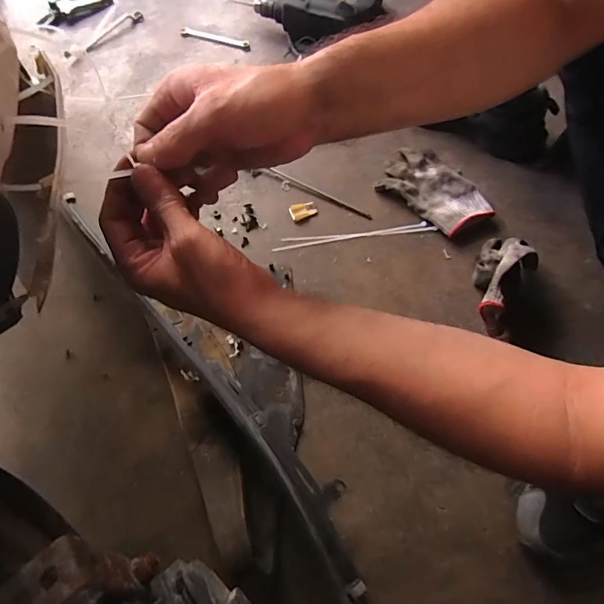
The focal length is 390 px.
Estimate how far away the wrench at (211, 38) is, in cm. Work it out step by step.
Edges: (180, 31), (250, 47)
Actual span across the line of sight ≈ 14.9 cm
Apparent span = √((250 − 180)² + (47 − 31)²) = 72 px
Depth = focal length × actual span ÷ apparent span = 390 × 14.9 ÷ 72 = 80.7 cm
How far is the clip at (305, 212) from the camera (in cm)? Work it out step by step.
Edges: (290, 216), (315, 205)
Actual span across the line of sight ≈ 4.4 cm
Apparent span = √((315 − 290)² + (216 − 205)²) = 27 px
Depth = focal length × actual span ÷ apparent span = 390 × 4.4 ÷ 27 = 63.6 cm
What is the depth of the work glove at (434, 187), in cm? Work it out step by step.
Edges: (398, 152), (494, 214)
Actual span across the line of sight ≈ 18.4 cm
Apparent span = √((494 − 398)² + (214 − 152)²) = 114 px
Depth = focal length × actual span ÷ apparent span = 390 × 18.4 ÷ 114 = 62.9 cm
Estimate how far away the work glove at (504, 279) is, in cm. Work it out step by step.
Edges: (525, 241), (488, 334)
Actual span across the line of sight ≈ 13.6 cm
Apparent span = √((525 − 488)² + (334 − 241)²) = 100 px
Depth = focal length × actual span ÷ apparent span = 390 × 13.6 ÷ 100 = 53.0 cm
